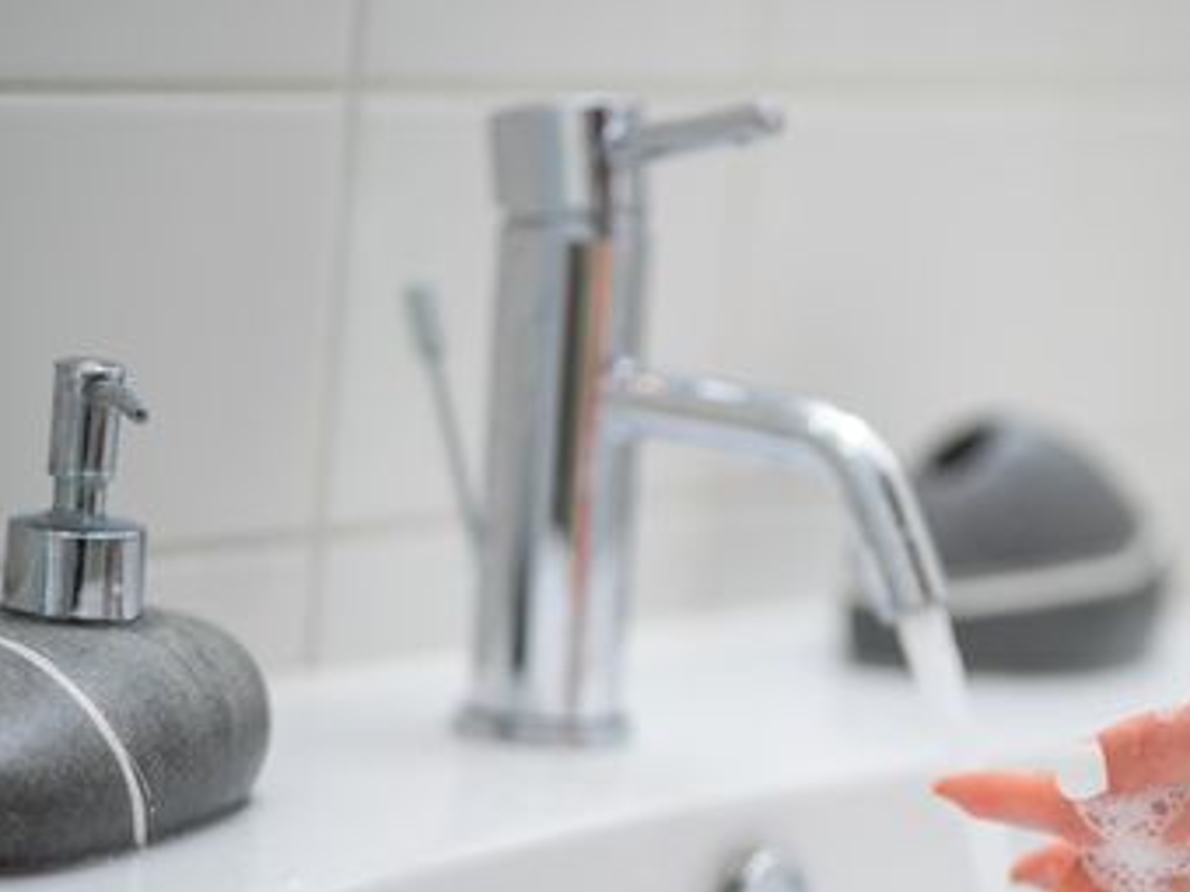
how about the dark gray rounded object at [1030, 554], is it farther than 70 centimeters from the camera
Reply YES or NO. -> YES
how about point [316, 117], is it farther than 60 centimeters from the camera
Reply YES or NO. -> YES
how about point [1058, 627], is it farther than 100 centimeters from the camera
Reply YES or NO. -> YES
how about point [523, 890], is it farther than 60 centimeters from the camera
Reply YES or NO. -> YES
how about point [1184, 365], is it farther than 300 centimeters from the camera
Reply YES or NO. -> NO
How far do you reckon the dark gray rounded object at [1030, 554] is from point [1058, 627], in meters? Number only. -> 0.028
